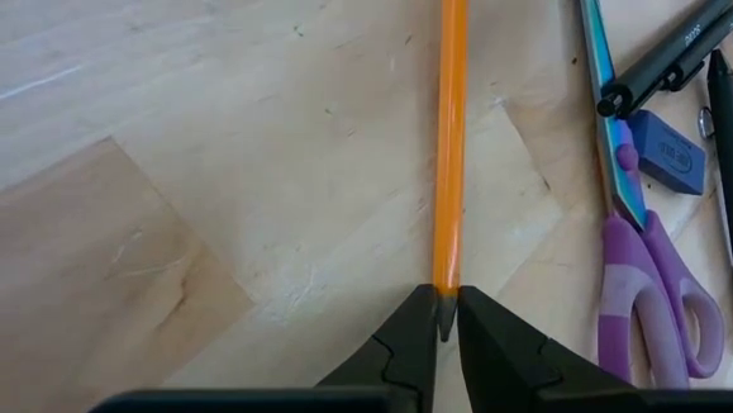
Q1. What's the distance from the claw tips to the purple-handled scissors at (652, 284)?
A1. roughly 83 mm

